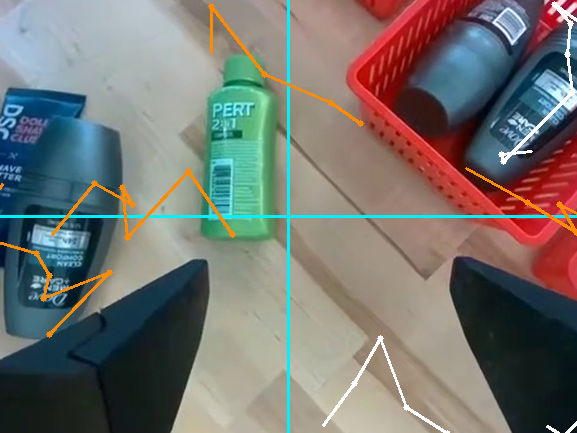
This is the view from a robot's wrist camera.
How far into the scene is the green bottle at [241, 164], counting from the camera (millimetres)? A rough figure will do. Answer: Roughly 207 millimeters.
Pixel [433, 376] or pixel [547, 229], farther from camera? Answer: Pixel [433, 376].
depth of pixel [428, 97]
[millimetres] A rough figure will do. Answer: Roughly 194 millimeters.
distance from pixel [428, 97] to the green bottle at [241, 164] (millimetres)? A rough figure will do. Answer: Roughly 96 millimeters.
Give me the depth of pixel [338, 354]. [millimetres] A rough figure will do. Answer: Roughly 219 millimeters.
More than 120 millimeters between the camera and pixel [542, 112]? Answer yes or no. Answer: Yes.
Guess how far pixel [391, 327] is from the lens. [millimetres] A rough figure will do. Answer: Roughly 220 millimeters.
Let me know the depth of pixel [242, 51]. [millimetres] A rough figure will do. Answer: Roughly 244 millimeters.
